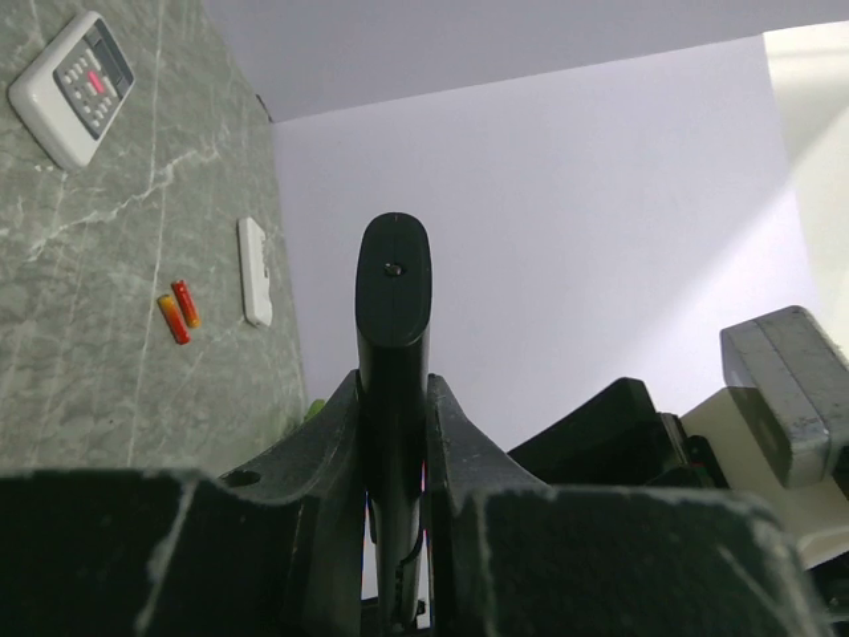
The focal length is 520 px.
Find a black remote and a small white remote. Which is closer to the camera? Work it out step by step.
Black remote: at (394, 287), depth: about 9.5 cm
Small white remote: at (255, 272), depth: about 61.6 cm
Compare the depths: 9.5 < 61.6
Answer: black remote
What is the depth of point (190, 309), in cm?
45.1
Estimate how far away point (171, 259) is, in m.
0.45
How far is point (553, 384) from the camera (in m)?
0.84
